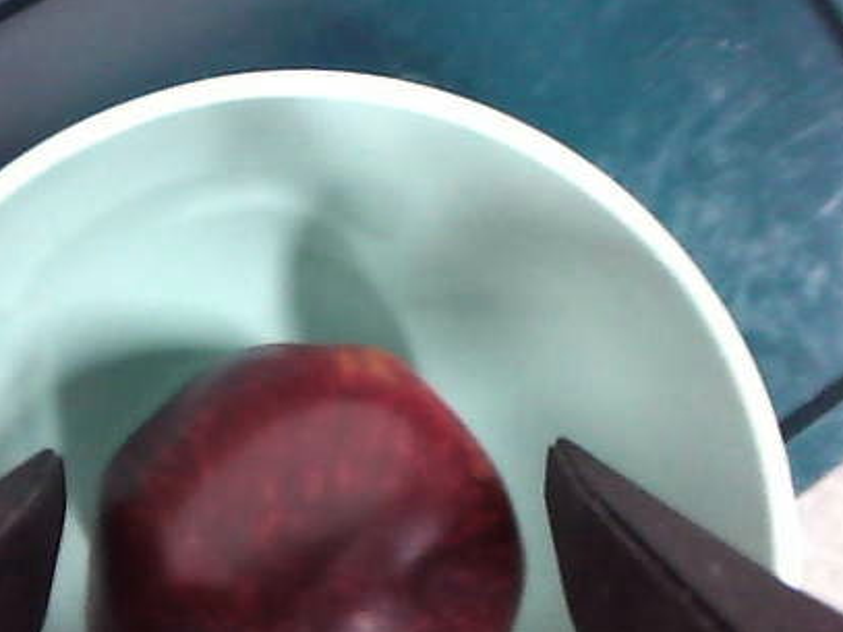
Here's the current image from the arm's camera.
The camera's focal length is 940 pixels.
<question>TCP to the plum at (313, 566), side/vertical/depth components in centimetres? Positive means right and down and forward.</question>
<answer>(-0.1, +0.0, -1.8)</answer>
